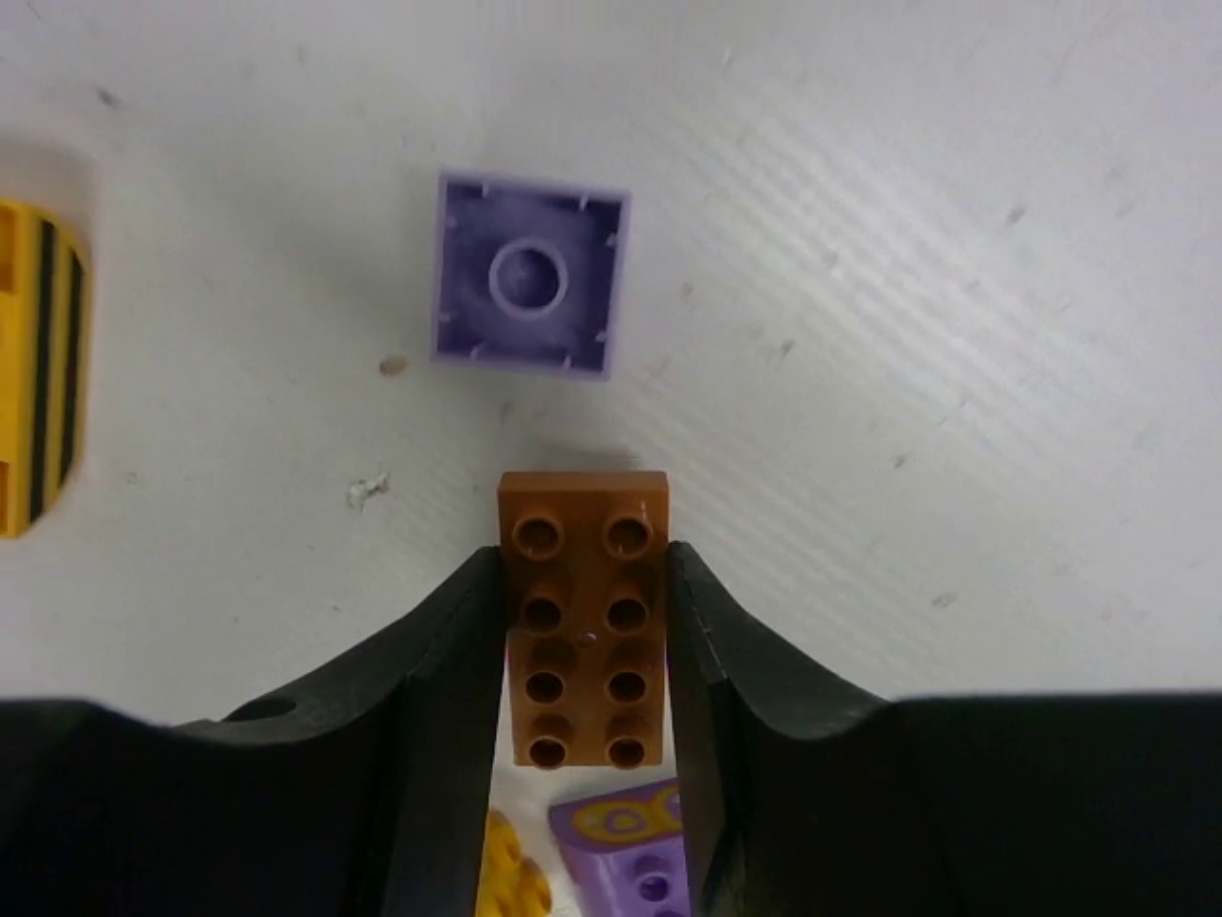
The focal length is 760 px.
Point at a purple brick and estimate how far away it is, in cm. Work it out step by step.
Pixel: (527, 249)
Endpoints: (513, 367), (536, 185)
Apparent size = √((536 - 513)² + (367 - 185)²) = 183 px
True size ≈ 3.0 cm
Depth = focal length · true size / apparent size = 760 · 3.0 / 183 = 12.5 cm
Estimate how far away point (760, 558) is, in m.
0.165
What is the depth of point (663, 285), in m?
0.149
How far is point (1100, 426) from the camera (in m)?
0.157
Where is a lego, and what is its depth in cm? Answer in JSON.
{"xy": [583, 535], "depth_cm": 13.8}
